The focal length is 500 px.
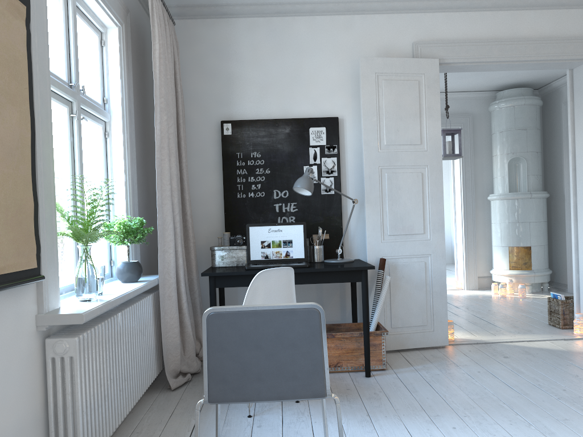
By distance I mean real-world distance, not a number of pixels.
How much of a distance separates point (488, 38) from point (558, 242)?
3.89 meters

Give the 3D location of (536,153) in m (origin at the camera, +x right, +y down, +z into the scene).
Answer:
(3.25, -0.98, 6.70)

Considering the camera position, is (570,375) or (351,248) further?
(351,248)

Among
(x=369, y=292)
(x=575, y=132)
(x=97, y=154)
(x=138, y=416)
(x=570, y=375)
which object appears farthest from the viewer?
(x=575, y=132)

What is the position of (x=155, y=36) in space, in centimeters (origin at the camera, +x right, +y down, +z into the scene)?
(-87, -121, 321)

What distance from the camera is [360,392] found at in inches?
124

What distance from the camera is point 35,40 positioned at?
6.62 feet

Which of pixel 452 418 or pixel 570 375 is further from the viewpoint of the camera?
pixel 570 375

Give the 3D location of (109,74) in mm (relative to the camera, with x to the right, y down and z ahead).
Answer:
(-1150, -968, 3193)

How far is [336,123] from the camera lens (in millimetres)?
4078

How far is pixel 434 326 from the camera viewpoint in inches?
161

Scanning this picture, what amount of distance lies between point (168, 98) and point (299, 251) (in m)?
1.42

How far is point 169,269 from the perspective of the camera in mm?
3310

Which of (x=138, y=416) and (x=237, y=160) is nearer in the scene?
(x=138, y=416)

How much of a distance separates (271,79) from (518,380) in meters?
2.86

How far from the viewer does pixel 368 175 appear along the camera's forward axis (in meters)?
3.98

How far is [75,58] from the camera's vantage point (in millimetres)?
2665

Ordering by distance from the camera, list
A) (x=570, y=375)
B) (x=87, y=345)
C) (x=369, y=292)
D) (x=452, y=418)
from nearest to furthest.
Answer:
(x=87, y=345), (x=452, y=418), (x=570, y=375), (x=369, y=292)

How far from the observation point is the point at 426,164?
13.3 ft

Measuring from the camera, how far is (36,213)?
76.1 inches

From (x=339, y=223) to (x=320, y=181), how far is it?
371mm

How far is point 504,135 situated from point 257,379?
19.9ft

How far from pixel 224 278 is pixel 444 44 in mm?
2601
